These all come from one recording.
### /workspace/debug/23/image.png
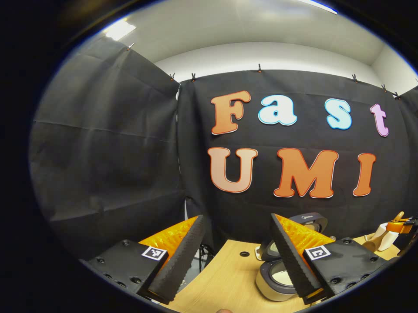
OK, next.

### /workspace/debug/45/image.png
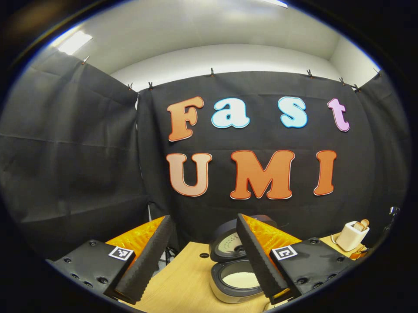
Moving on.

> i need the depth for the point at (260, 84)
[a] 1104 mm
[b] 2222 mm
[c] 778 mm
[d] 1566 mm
c
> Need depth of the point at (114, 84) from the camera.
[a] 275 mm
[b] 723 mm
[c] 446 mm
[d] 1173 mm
b
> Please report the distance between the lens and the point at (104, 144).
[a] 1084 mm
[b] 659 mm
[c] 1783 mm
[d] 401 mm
b
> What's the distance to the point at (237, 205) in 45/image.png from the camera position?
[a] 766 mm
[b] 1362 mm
a
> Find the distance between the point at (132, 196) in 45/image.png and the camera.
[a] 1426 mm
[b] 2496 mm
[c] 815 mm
c
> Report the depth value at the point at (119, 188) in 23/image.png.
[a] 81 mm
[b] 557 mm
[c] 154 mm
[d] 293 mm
b
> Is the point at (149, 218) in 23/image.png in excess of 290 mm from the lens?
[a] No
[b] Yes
b
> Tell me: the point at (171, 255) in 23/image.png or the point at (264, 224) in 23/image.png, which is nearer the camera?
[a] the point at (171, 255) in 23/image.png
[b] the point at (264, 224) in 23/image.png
a
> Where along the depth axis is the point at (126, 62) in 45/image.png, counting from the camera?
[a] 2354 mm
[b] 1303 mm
b
